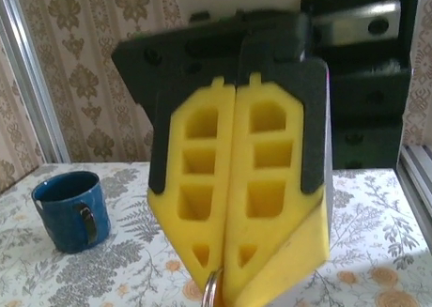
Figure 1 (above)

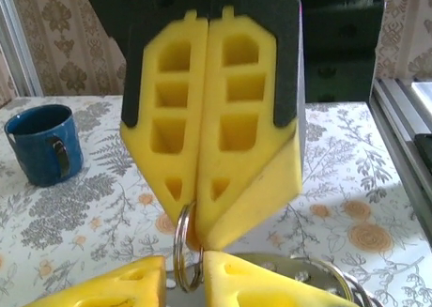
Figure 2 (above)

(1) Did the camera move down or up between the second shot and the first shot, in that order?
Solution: up
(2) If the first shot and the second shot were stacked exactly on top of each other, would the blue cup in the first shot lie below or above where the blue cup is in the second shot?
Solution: below
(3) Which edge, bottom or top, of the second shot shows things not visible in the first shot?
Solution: bottom
